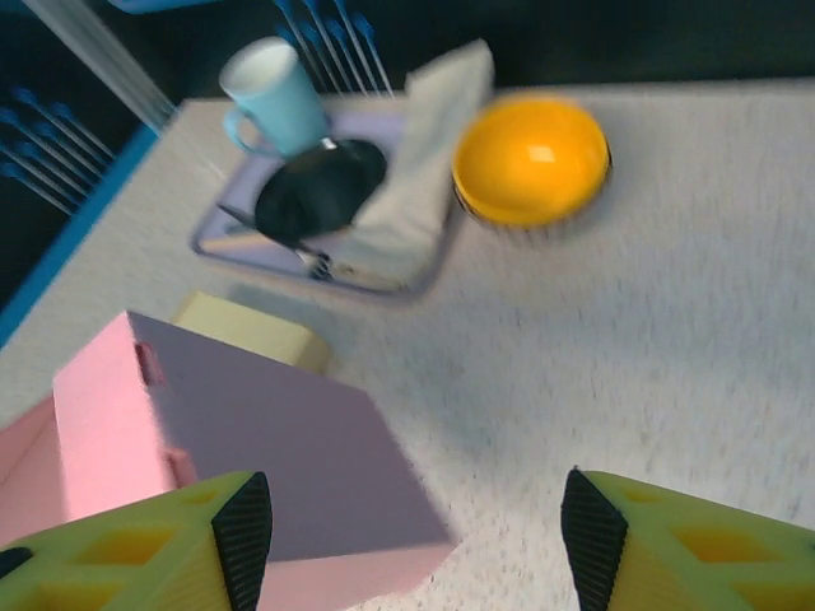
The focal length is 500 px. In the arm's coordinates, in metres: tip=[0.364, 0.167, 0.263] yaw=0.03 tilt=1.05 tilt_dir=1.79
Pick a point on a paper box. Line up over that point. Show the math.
Paper box: pixel (154, 393)
Going straight down, the gripper lands at: (552, 582)
Error right in the picture ≈ -0.095 m
Error up in the picture ≈ 0.042 m
Picture right, in the arm's axes = (cos(yaw), sin(yaw)) = (cos(0.03), sin(0.03)) = (1.000, 0.030)
Picture up, in the arm's axes = (-sin(yaw), cos(yaw)) = (-0.030, 1.000)
Move = error right · picture right + error up · picture up = -0.095 · (1.000, 0.030) + 0.042 · (-0.030, 1.000) = (-0.096, 0.039) m
New position = tip + move = (0.364, 0.167) + (-0.096, 0.039) = (0.268, 0.206) m
Length of the move = √((-0.096)² + 0.039²) = 0.104 m
Lined up already (within 0.02 m)? 0.104 ≥ 0.02, so no
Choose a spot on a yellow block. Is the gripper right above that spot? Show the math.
Yellow block: pixel (287, 343)
Going straight down, the gripper lands at: (552, 582)
Error right in the picture ≈ -0.179 m
Error up in the picture ≈ 0.173 m
Picture right, in the arm's axes = (cos(yaw), sin(yaw)) = (cos(0.03), sin(0.03)) = (1.000, 0.030)
Picture up, in the arm's axes = (-sin(yaw), cos(yaw)) = (-0.030, 1.000)
Move = error right · picture right + error up · picture up = -0.179 · (1.000, 0.030) + 0.173 · (-0.030, 1.000) = (-0.184, 0.168) m
New position = tip + move = (0.364, 0.167) + (-0.184, 0.168) = (0.180, 0.335) m
Length of the move = √((-0.184)² + 0.168²) = 0.249 m
Lined up (within 0.02 m)? 0.249 ≥ 0.02, so no
